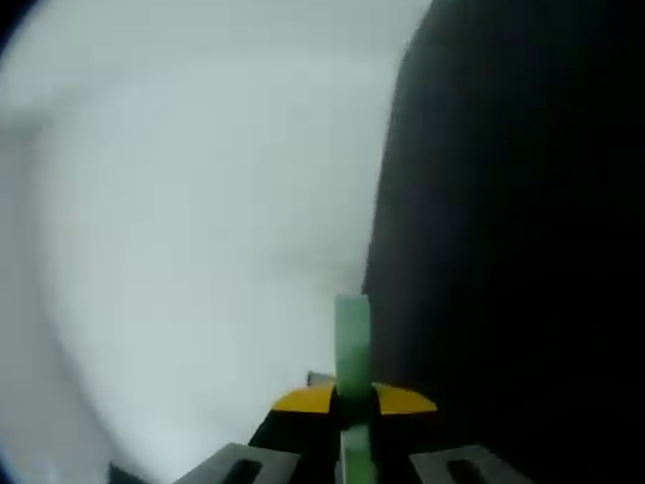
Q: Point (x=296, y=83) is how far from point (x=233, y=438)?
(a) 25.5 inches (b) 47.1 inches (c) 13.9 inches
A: (b) 47.1 inches
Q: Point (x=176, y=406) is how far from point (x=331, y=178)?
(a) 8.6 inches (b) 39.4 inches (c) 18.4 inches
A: (b) 39.4 inches
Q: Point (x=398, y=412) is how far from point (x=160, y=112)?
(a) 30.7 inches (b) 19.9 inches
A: (a) 30.7 inches
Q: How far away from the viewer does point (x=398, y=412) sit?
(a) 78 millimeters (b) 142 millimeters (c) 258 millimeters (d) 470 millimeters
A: (a) 78 millimeters
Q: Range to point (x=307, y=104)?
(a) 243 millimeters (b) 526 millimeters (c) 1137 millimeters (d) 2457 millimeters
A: (b) 526 millimeters
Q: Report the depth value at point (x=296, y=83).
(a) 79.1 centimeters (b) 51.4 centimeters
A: (b) 51.4 centimeters
